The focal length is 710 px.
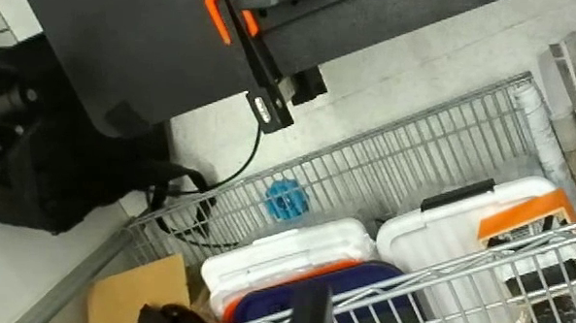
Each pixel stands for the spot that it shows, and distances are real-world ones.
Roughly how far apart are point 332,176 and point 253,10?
75.9 cm

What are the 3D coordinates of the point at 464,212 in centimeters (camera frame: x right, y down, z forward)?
(26.0, 7.4, 102.6)

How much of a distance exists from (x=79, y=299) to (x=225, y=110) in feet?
1.435

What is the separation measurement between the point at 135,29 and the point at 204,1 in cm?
6.5

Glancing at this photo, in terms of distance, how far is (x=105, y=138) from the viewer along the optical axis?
1212 millimetres

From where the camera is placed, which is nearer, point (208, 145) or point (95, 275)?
point (95, 275)

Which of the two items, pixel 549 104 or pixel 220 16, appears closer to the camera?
pixel 220 16

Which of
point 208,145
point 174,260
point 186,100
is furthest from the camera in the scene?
point 208,145

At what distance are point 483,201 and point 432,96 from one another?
1.094ft

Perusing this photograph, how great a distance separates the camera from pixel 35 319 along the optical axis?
1148mm

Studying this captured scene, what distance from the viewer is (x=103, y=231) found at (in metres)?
1.452

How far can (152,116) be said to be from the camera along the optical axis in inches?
24.00

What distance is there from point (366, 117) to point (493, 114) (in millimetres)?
266

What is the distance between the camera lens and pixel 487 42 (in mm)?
1236

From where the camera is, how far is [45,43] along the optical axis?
1181 mm

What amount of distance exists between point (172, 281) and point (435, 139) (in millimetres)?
500

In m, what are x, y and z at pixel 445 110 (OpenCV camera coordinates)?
(0.260, -0.086, 1.167)

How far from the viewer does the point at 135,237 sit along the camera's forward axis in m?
1.452

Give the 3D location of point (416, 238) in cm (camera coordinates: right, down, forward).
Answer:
(19.3, 11.5, 106.0)

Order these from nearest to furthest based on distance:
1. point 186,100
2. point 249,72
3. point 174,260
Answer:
point 249,72 < point 186,100 < point 174,260

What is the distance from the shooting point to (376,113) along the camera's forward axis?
133.7cm

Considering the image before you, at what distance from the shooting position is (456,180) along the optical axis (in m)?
1.229

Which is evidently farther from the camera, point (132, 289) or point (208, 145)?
point (208, 145)
